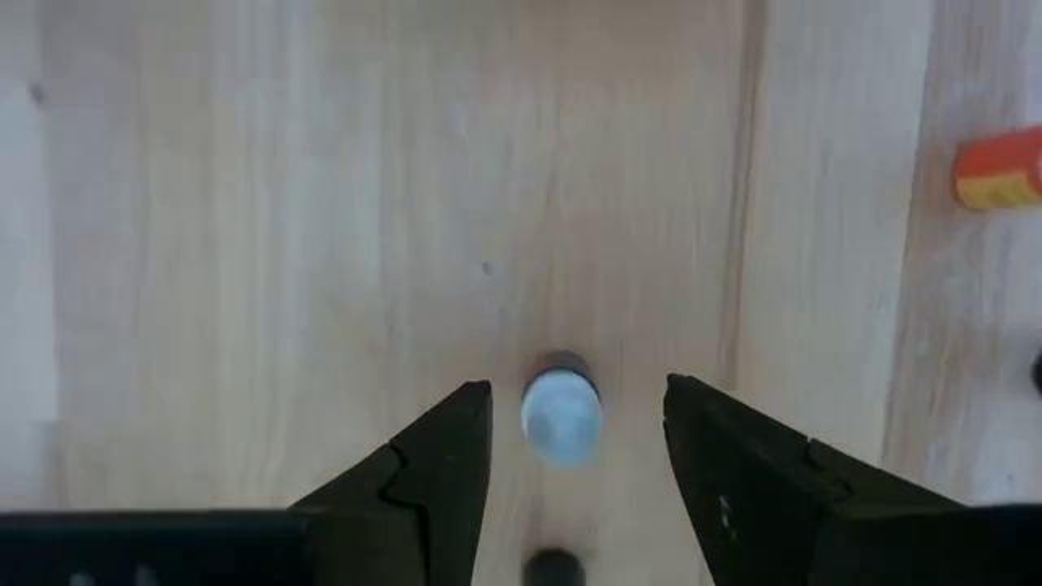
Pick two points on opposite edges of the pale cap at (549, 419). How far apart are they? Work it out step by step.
Actual span: about 1.8 cm
Endpoints: (521, 419), (599, 419)
Apparent span = 599 - 521 = 78 px
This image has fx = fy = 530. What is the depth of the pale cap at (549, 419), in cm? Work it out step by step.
Depth = focal length * actual span / apparent span = 530 * 1.8 / 78 = 12.2 cm
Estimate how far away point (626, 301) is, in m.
0.143
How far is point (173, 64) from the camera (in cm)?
14.0
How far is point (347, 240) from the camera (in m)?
0.143
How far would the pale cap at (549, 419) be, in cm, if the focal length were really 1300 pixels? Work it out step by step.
Depth = focal length * actual span / apparent span = 1300 * 1.8 / 78 = 30.0 cm
